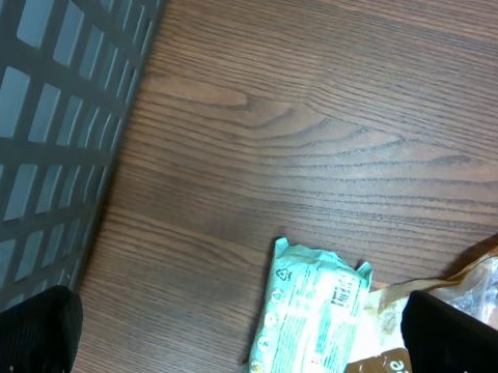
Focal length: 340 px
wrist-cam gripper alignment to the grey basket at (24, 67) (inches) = left 3, up 2
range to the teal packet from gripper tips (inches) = 7
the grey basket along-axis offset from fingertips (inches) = 3
